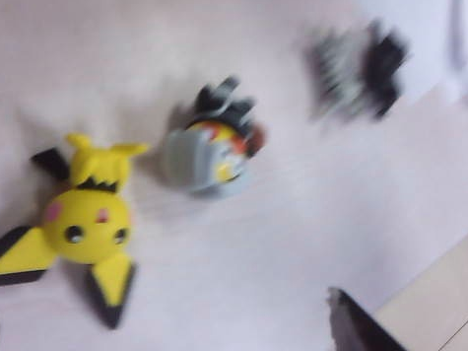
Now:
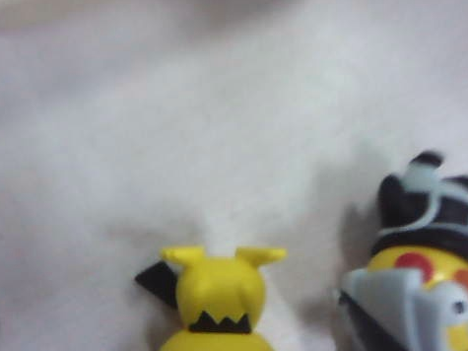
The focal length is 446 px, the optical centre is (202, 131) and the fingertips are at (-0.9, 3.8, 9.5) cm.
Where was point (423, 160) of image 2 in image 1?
[226, 84]
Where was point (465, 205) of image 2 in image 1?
[242, 109]
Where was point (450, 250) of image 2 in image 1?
[228, 126]
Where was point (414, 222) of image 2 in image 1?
[213, 111]
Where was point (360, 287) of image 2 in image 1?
[175, 140]
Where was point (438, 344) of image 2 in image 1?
[210, 171]
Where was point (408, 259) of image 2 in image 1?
[205, 128]
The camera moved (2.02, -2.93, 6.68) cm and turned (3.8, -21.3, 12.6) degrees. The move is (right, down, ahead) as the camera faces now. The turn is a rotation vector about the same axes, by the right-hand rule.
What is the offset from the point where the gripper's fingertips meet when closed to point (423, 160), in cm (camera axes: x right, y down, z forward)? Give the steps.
Match in image 1: (226, 84)
Lens distortion: small
With the camera's turn undone = (226, 84) rotated by (-3.8, 21.3, -12.6) degrees = (393, 87)
Disparity in y = 87 - 160 = -73 px
Pixels from centre = 87 - 131 = -44 px
Depth = (focal length × move down - pixels from centre × move ahead) / disparity = (446 × (-2.93) - (-44) × 6.68) / (-73) = (-1306.78 - (-293.92)) / (-73) = -1012.86 / (-73) = 13.9 cm
Right of the camera = (x - centre x) × depth / focal length = (423 - 202) × 13.9 / 446 = 6.9 cm
Down from the camera = (y - centre y) × depth / focal length = (160 - 131) × 13.9 / 446 = 0.9 cm
Offset = (right, down, depth) - fingertips = (6.9, 0.9, 13.9) - (-0.9, 3.8, 9.5) = (7.8, -2.9, 4.4) cm
Between the fingers? no
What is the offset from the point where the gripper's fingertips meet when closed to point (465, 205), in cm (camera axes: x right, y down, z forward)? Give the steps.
Match in image 1: (242, 109)
Lens distortion: small
With the camera's turn undone = (242, 109) rotated by (-3.8, 21.3, -12.6) degrees = (419, 109)
Disparity in y = 109 - 205 = -96 px
Pixels from centre = 109 - 131 = -22 px
Depth = (focal length × move down - pixels from centre × move ahead) / disparity = (446 × (-2.93) - (-22) × 6.68) / (-96) = (-1306.78 - (-146.96)) / (-96) = -1159.82 / (-96) = 12.1 cm
Right of the camera = (x - centre x) × depth / focal length = (465 - 202) × 12.1 / 446 = 7.1 cm
Down from the camera = (y - centre y) × depth / focal length = (205 - 131) × 12.1 / 446 = 2.0 cm
Offset = (right, down, depth) - fingertips = (7.1, 2.0, 12.1) - (-0.9, 3.8, 9.5) = (8.0, -1.8, 2.6) cm
Between the fingers? no
